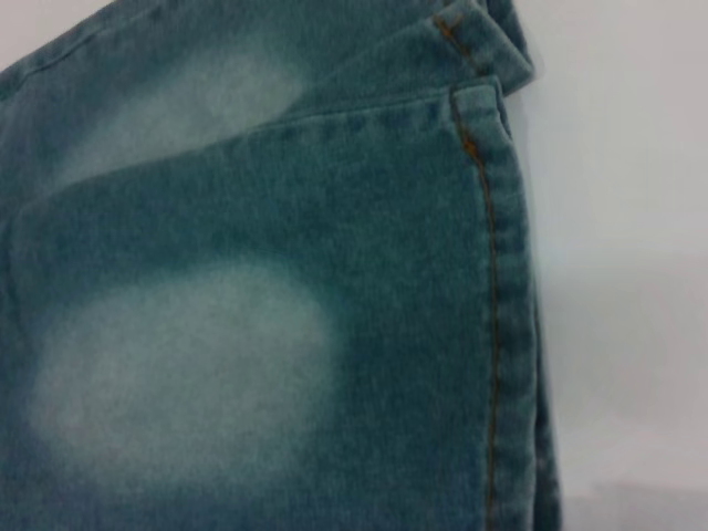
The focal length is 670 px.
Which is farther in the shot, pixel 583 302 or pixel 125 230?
pixel 125 230

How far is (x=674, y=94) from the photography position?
0.217 metres

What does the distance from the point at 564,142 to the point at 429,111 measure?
0.158ft

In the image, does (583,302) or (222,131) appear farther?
(222,131)

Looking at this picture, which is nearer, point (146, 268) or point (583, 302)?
point (583, 302)

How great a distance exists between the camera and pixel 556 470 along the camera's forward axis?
0.207 meters

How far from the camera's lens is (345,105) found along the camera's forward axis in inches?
10.22

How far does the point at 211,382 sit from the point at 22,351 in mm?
124

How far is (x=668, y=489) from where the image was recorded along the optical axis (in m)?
0.192

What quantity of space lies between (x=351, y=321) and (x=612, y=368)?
3.70 inches

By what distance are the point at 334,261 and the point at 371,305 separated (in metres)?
0.024

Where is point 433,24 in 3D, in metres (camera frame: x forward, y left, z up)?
(0.243, -0.026, 0.088)

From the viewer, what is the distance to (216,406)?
27.7 centimetres

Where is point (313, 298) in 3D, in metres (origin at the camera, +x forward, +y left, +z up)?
(0.263, 0.019, -0.012)

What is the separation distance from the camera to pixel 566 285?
219mm

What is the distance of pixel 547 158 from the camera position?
23.3cm

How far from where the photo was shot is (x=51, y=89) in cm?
39.2

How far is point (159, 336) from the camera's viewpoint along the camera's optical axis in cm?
30.0

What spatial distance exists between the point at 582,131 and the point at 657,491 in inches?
4.59

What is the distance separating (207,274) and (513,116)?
0.468ft

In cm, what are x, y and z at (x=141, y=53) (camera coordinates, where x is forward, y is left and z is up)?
(35.9, 11.7, 11.3)
